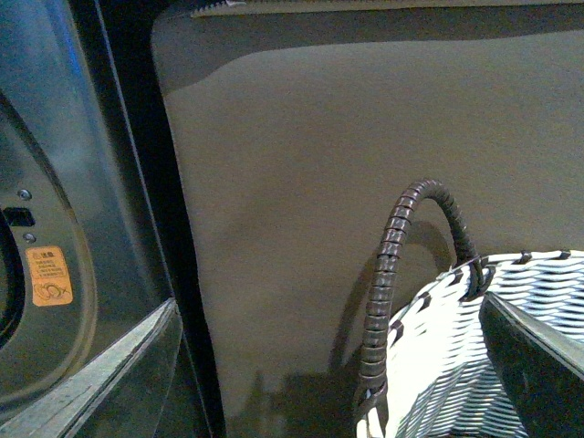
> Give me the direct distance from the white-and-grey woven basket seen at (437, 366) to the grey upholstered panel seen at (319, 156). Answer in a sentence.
It's about 7.7 inches.
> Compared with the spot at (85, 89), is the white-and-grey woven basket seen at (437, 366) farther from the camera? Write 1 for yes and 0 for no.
1
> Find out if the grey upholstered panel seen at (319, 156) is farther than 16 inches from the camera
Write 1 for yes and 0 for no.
0
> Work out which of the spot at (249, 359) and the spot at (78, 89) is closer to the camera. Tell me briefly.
Should be the spot at (78, 89).
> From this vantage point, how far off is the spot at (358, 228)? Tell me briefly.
10.8 inches or so.
